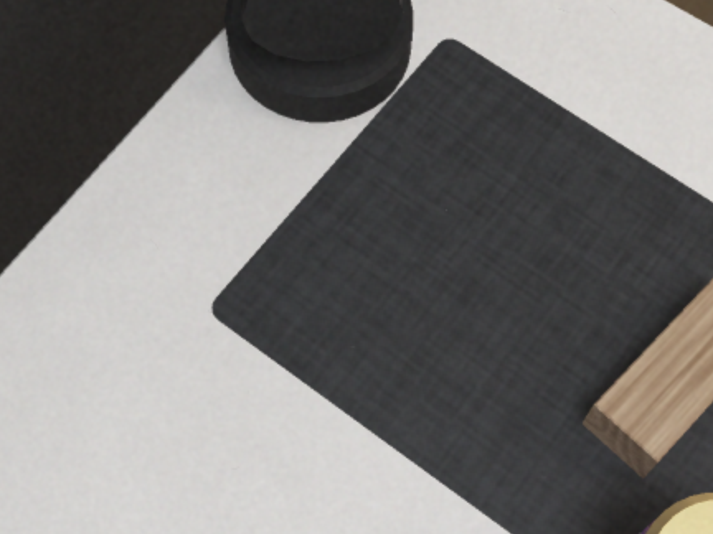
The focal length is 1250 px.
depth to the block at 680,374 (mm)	608
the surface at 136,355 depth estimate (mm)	644
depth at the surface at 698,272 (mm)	667
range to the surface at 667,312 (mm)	657
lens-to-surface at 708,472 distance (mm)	623
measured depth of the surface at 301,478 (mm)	620
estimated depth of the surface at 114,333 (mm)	649
